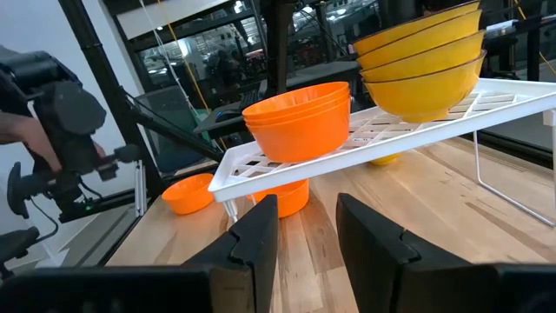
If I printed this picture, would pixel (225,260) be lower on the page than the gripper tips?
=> Yes.
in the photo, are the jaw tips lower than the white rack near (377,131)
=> Yes.
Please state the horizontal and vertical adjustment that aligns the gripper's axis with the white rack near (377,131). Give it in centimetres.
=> 10.2cm right and 3.0cm down.
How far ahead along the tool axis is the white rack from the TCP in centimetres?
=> 21.9cm.
